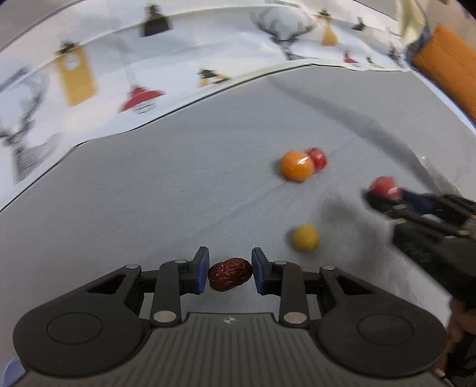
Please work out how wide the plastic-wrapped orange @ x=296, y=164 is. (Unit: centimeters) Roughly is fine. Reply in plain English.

The plastic-wrapped orange @ x=296, y=164 is roughly 4 cm across.

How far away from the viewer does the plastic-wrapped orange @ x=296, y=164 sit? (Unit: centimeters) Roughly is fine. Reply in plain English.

In camera coordinates, the plastic-wrapped orange @ x=296, y=164 has a depth of 24 cm.

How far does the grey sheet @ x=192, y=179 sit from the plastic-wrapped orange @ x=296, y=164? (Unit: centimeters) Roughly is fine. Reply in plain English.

distance from the plastic-wrapped orange @ x=296, y=164 to the grey sheet @ x=192, y=179 is roughly 12 cm

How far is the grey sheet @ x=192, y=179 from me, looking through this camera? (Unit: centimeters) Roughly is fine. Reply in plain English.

The range from the camera to the grey sheet @ x=192, y=179 is 25 cm.

